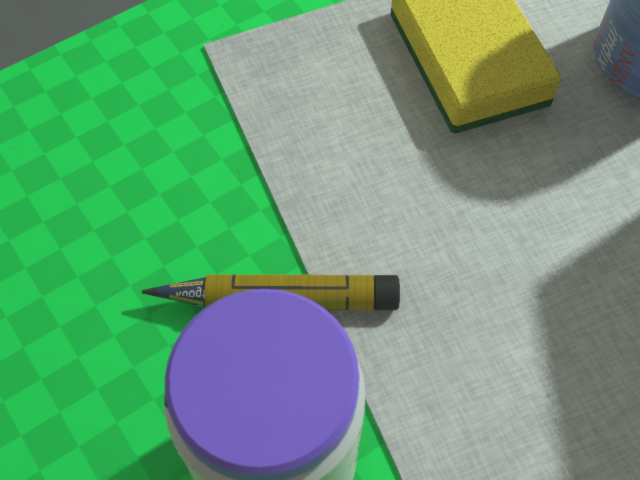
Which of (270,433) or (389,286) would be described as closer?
(270,433)

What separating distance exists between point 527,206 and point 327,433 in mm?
216

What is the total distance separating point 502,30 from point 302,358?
26.3 cm

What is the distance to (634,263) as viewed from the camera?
431mm

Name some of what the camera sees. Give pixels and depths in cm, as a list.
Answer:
- jar [265,391]: 28.2 cm

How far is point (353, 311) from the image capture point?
0.418 meters

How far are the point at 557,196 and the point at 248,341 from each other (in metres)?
0.225

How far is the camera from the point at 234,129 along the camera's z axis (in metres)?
0.473

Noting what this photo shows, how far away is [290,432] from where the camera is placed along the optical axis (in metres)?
0.276

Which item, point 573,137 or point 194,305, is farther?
point 573,137

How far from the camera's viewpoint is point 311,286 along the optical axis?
0.405m

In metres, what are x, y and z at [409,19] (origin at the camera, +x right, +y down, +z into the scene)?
(0.050, -0.123, 0.479)

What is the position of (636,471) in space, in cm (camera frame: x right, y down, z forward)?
(14.0, 10.3, 38.1)

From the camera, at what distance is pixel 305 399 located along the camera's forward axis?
0.922 ft

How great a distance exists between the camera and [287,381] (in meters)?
0.284

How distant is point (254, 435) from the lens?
275mm

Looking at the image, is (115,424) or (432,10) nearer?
(115,424)

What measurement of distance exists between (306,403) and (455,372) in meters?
0.140
